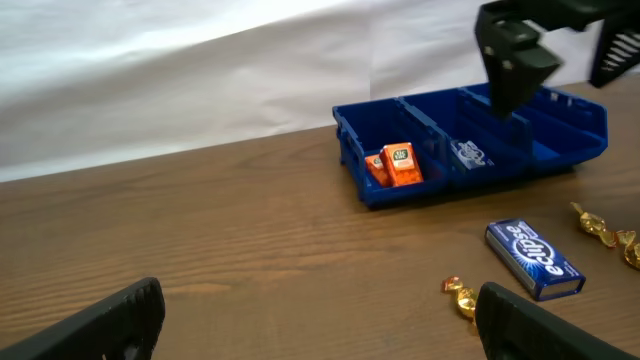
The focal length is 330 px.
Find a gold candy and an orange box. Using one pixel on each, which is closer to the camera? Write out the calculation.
Gold candy: pixel (465, 298), depth ≈ 26.6 cm
Orange box: pixel (398, 159), depth ≈ 39.4 cm
Comparison: 26.6 < 39.4
Closer to the camera: gold candy
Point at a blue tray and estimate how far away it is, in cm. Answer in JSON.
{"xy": [552, 136], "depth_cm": 44.3}
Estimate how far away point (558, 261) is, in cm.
26.8
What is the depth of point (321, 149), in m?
0.548
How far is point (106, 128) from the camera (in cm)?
56.7
